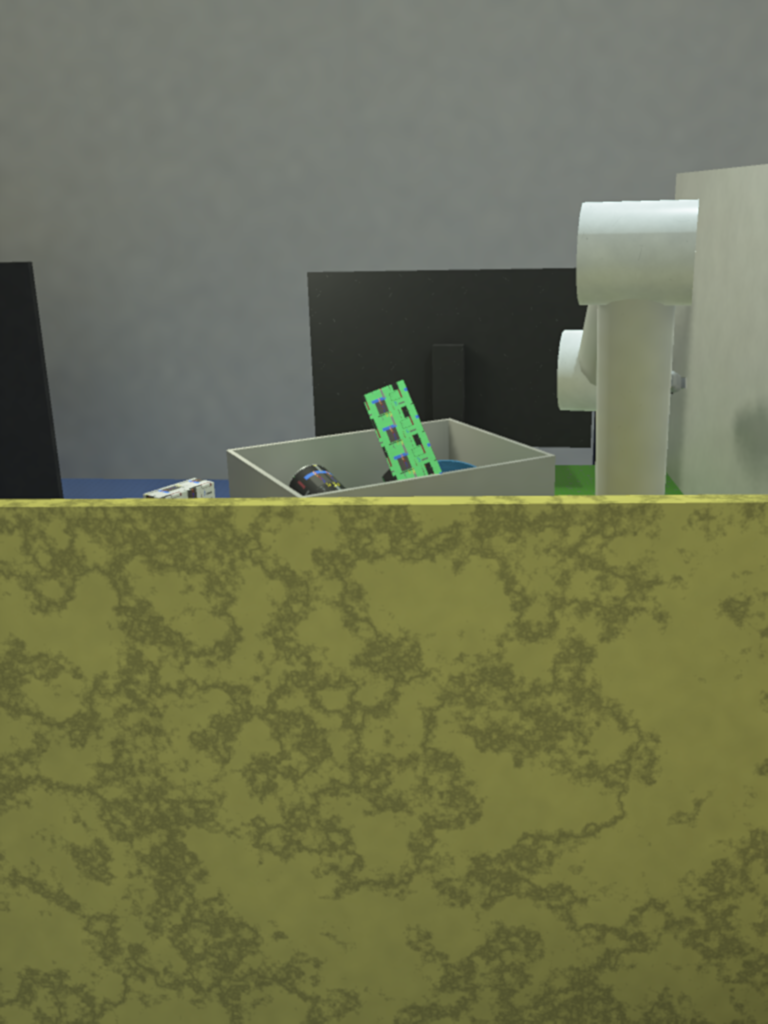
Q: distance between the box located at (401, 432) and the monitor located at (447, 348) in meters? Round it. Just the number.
0.4
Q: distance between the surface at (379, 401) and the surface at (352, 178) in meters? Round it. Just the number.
3.0
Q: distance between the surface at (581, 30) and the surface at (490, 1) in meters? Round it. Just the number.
0.4
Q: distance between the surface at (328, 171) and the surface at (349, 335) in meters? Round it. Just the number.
2.6
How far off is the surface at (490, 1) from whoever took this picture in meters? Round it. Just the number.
3.9
